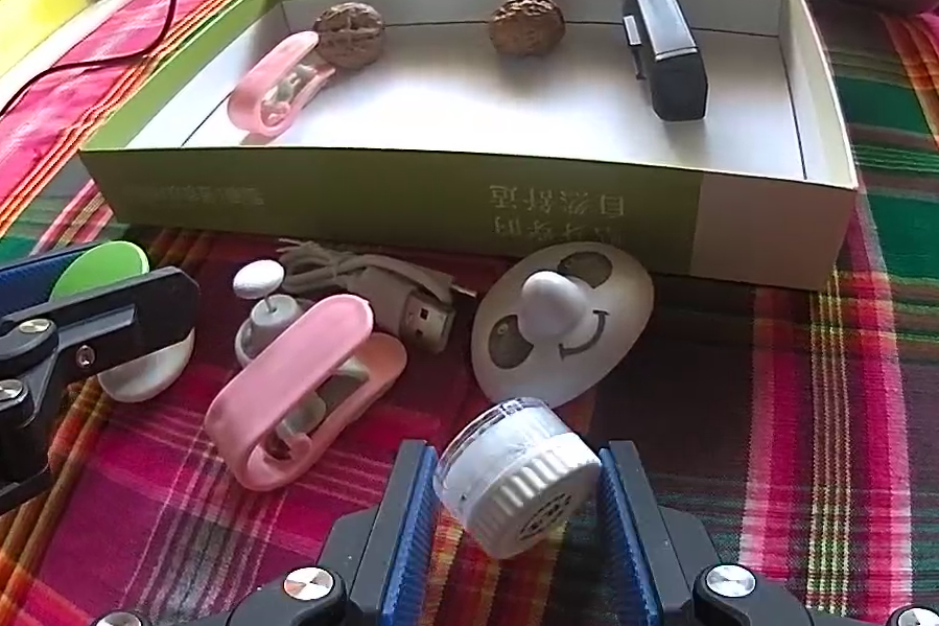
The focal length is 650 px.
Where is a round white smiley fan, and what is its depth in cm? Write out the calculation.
Location: (564, 317)
Edges: (486, 394), (626, 254)
Size in the image = sqrt((626 - 486)^2 + (394 - 254)^2) = 198 px
Actual size: about 4.3 cm
Depth = focal length * actual size / size in the image = 650 * 4.3 / 198 = 14.1 cm
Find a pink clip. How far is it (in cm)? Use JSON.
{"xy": [285, 458], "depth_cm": 13.8}
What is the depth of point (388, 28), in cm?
28.1
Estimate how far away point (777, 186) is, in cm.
13.3
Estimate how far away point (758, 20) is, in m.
0.237
